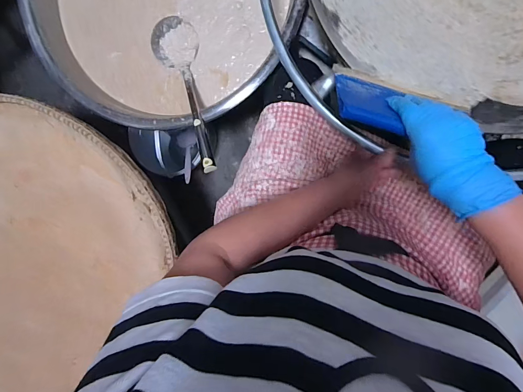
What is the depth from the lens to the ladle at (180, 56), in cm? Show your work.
Edge pixels: (155, 24), (215, 168)
Real size across the view ≈ 33.3 cm
Size in the image = √((215 − 155)² + (168 − 24)²) = 156 px
Focal length ≈ 320 px
Depth = focal length × real size / size in the image = 320 × 33.3 / 156 = 68.3 cm
